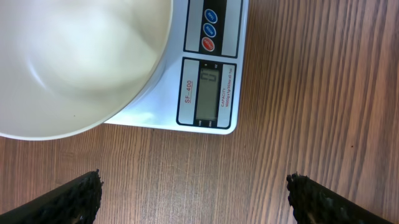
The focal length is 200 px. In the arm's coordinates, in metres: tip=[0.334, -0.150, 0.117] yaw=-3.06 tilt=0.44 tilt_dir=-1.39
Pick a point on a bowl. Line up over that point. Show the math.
Bowl: at (75, 56)
Going straight down, the gripper lands at: (204, 141)
Error right in the picture ≈ -0.119 m
Error up in the picture ≈ 0.084 m
Picture right, in the arm's axes = (cos(yaw), sin(yaw)) = (cos(-3.06), sin(-3.06)) = (-0.997, -0.082)
Picture up, in the arm's axes = (-sin(yaw), cos(yaw)) = (0.082, -0.997)
Move = error right · picture right + error up · picture up = -0.119 · (-0.997, -0.082) + 0.084 · (0.082, -0.997) = (0.126, -0.074) m
Target = tip + move = (0.334, -0.150) + (0.126, -0.074) = (0.460, -0.224) m
Distance to move = √(0.126² + (-0.074)²) = 0.146 m
Lined up to begin with (within 0.02 m)? 0.146 ≥ 0.02, so no
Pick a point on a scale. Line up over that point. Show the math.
Scale: at (209, 93)
Going straight down, the gripper lands at: (204, 141)
Error right in the picture ≈ 0.004 m
Error up in the picture ≈ 0.052 m
Picture right, in the arm's axes = (cos(yaw), sin(yaw)) = (cos(-3.06), sin(-3.06)) = (-0.997, -0.082)
Picture up, in the arm's axes = (-sin(yaw), cos(yaw)) = (0.082, -0.997)
Move = error right · picture right + error up · picture up = 0.004 · (-0.997, -0.082) + 0.052 · (0.082, -0.997) = (0.000, -0.052) m
Target = tip + move = (0.334, -0.150) + (0.000, -0.052) = (0.334, -0.202) m
Distance to move = √(0.000² + (-0.052)²) = 0.052 m
Lined up to begin with (within 0.02 m)? 0.052 ≥ 0.02, so no
